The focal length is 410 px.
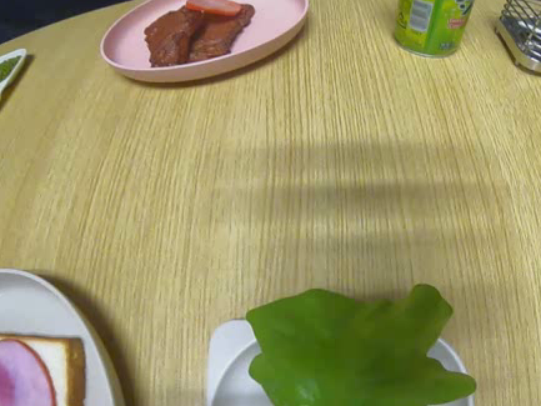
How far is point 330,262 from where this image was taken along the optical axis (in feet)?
0.803

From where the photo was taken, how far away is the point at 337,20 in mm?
412

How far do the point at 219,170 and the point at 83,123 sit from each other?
0.167 metres

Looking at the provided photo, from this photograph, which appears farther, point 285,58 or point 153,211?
point 285,58

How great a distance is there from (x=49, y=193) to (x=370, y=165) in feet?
0.848

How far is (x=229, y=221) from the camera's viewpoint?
0.272m

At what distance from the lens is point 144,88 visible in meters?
0.373

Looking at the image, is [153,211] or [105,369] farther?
[153,211]

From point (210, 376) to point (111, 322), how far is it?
3.20 inches

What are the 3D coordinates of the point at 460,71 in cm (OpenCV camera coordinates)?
(16.9, -15.1, 34.1)

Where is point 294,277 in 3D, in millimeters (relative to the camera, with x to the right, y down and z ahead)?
(14, 51, 242)

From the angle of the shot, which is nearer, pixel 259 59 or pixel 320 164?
pixel 320 164

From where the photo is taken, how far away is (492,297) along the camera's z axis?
8.54 inches

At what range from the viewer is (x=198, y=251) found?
0.262 metres

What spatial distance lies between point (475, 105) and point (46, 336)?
1.261 feet

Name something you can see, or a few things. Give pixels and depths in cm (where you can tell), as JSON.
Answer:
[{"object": "greens", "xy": [350, 362]}, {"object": "plate", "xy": [15, 300], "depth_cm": 24.5}]

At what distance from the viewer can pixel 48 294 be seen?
232 millimetres

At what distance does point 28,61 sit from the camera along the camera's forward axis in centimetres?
47.5
